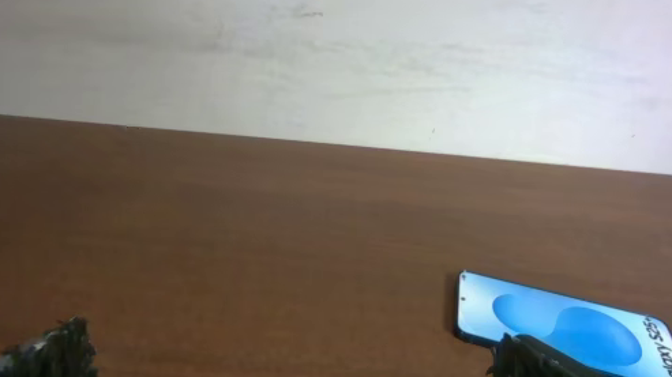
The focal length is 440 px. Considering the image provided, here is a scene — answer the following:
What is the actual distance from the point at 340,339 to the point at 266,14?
414 mm

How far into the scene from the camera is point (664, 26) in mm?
562

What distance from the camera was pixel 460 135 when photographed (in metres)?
0.630

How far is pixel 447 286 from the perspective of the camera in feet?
1.273

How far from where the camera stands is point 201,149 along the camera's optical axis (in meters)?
0.579

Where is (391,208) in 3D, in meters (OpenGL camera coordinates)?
(0.060, -0.023, -0.493)

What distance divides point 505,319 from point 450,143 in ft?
1.087

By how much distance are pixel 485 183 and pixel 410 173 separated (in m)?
0.094

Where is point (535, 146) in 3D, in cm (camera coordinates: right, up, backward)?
(27.4, 5.8, -63.6)

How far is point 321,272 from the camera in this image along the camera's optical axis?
386mm

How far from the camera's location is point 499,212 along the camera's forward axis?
51.1 centimetres

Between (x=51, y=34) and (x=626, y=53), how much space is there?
74.0 centimetres

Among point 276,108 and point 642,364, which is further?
point 276,108

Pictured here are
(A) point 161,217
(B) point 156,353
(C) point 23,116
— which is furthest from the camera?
(C) point 23,116

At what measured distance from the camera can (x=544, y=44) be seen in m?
0.573

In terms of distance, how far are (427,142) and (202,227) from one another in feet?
1.146

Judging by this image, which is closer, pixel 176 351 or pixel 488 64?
pixel 176 351

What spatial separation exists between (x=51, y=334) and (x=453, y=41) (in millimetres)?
570

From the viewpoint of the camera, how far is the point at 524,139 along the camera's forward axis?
0.632 meters

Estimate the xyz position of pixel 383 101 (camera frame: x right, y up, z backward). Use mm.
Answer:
(63, 118, -609)

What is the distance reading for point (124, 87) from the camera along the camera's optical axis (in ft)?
1.967

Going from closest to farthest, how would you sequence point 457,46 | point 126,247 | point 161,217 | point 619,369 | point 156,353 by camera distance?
point 156,353 < point 619,369 < point 126,247 < point 161,217 < point 457,46

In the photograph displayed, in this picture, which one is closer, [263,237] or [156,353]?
[156,353]
